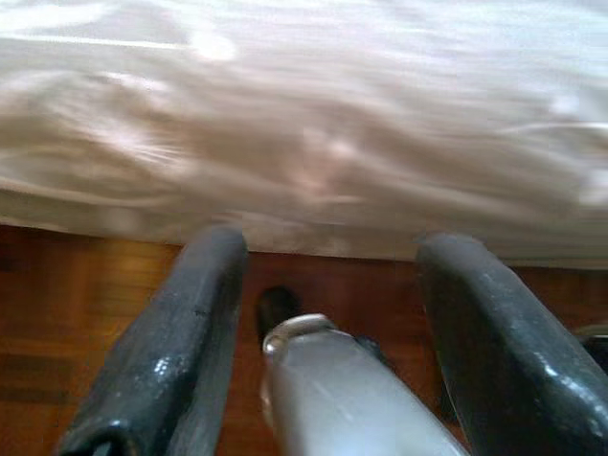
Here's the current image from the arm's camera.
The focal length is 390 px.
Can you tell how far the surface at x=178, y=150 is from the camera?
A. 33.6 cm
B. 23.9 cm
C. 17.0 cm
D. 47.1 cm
B. 23.9 cm
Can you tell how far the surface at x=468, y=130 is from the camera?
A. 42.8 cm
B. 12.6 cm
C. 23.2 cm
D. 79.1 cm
C. 23.2 cm
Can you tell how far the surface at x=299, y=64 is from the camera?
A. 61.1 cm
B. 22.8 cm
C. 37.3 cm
B. 22.8 cm
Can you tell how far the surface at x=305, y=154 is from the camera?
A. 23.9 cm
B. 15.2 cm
A. 23.9 cm
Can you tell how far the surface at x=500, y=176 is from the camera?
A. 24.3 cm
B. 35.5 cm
A. 24.3 cm
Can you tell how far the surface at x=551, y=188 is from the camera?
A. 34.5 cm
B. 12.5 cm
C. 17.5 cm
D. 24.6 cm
D. 24.6 cm
